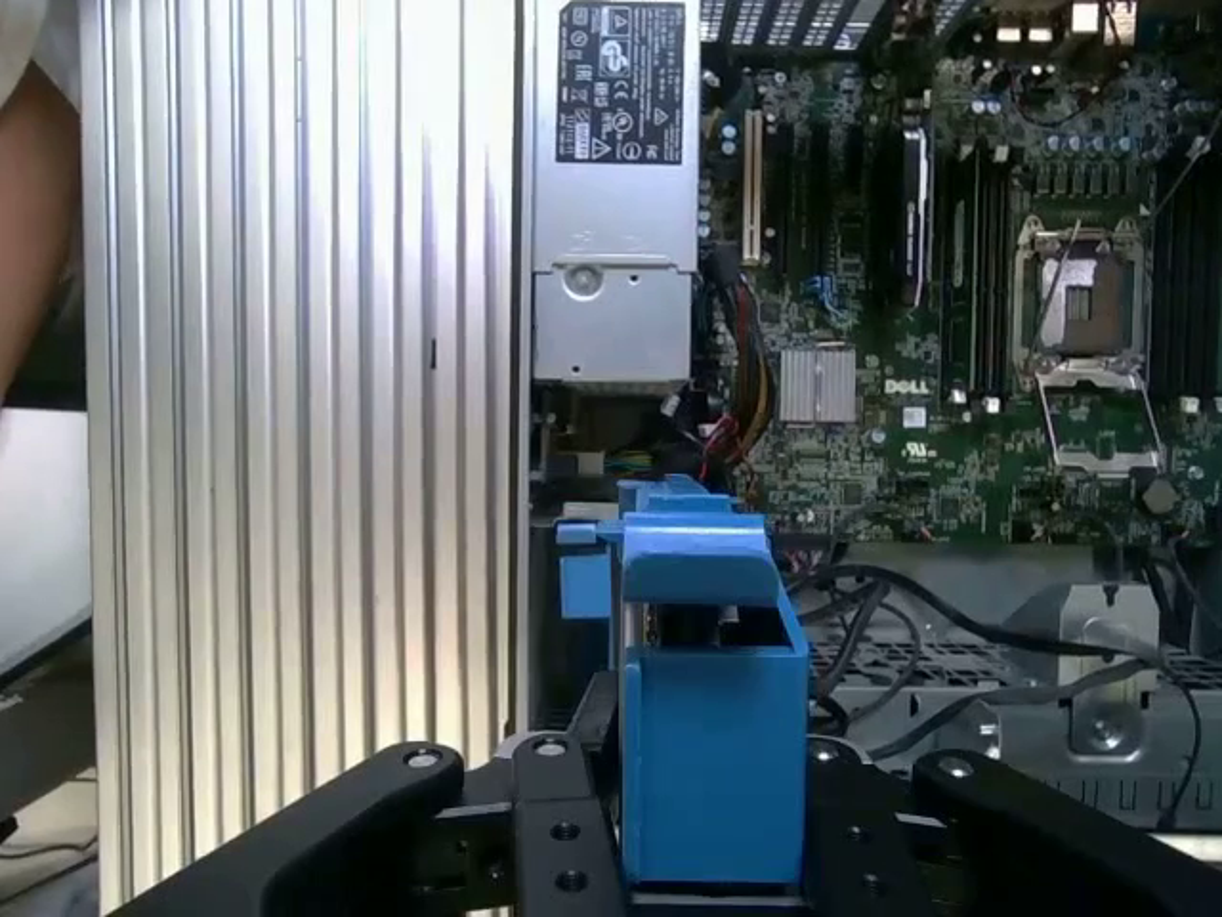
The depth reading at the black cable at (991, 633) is 41.5 centimeters.
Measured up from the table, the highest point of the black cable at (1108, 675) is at 14.2 centimeters.
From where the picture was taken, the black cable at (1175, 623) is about 44.9 centimeters away.
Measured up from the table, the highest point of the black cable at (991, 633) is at 11.1 centimeters.
